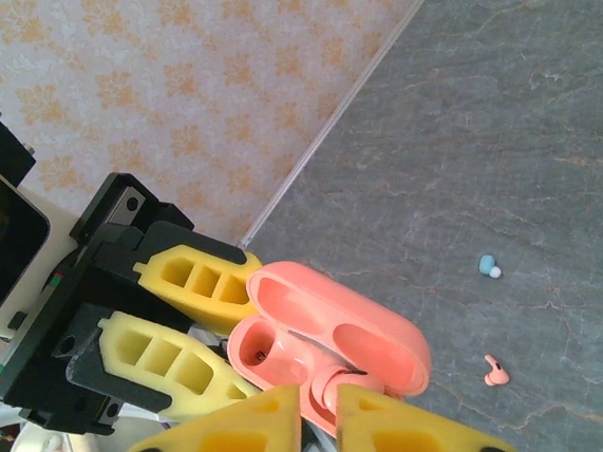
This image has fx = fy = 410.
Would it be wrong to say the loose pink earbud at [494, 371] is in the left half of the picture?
Yes
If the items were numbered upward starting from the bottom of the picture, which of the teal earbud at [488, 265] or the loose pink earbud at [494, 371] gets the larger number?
The teal earbud
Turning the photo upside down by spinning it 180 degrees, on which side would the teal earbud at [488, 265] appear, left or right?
Left
